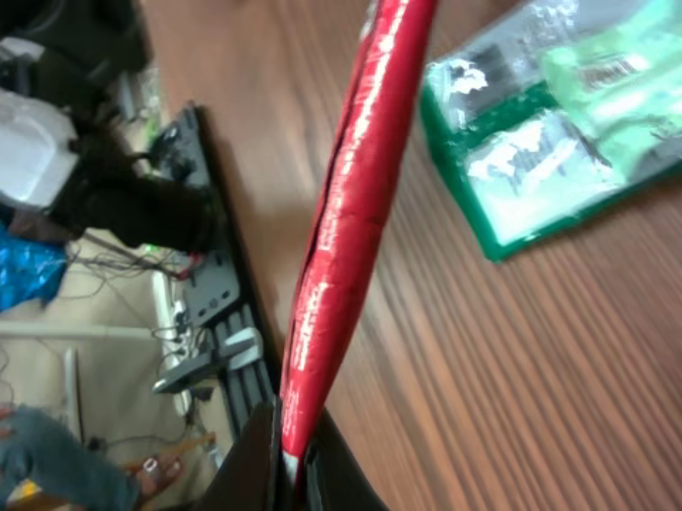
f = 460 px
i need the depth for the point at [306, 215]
0.388 m
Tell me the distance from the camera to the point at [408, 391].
0.310 m
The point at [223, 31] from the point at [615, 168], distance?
0.426 m
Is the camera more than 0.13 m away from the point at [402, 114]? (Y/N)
N
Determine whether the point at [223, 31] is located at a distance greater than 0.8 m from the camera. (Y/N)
N
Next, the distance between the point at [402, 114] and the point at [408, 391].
0.254 m
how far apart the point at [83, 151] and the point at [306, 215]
0.176 m
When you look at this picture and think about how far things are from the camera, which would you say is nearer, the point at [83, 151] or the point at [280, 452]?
The point at [280, 452]
